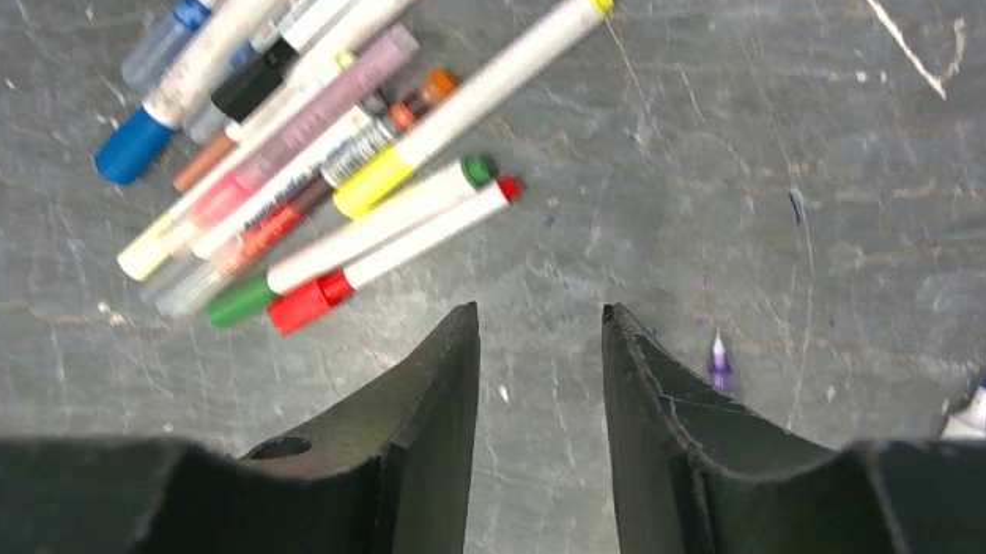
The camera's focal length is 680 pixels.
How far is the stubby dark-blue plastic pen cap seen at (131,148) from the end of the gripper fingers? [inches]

Roughly 7.6 in.

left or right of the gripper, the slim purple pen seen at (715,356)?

Pretty sure it's right.

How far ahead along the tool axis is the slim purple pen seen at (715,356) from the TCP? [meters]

Around 0.040 m to go.

